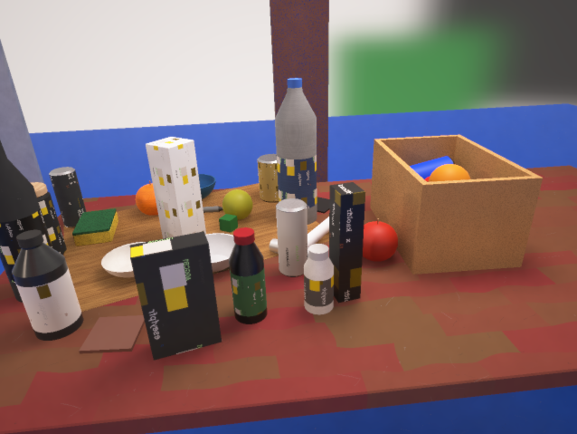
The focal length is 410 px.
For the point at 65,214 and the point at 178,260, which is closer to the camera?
the point at 178,260

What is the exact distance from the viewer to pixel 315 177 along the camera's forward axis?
89.3 centimetres

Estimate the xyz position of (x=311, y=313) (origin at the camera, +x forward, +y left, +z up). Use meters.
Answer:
(0.635, -0.036, -0.150)

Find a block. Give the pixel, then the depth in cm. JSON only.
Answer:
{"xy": [228, 223], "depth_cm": 89.0}

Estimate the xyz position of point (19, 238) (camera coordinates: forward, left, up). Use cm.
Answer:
(55.2, 36.6, -3.0)

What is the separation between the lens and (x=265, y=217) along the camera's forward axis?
0.967 meters

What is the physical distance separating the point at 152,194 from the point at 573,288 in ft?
2.817

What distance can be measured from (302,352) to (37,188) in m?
0.583

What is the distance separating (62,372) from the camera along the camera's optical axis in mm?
541

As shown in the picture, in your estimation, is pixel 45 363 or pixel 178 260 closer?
pixel 178 260

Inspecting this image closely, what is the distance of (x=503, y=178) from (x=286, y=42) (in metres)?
1.514

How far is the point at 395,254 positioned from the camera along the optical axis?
791 mm

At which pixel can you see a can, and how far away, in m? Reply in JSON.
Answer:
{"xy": [68, 195], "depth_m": 0.912}

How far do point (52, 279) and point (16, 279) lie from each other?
4.4 centimetres

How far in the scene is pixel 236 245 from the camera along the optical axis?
1.901ft

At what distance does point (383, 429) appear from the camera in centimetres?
119.7

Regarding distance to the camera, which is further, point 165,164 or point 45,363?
point 165,164

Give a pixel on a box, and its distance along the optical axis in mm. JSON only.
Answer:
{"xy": [346, 238], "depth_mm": 610}

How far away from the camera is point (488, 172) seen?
803 mm

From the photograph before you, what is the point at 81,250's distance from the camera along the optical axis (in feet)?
2.778
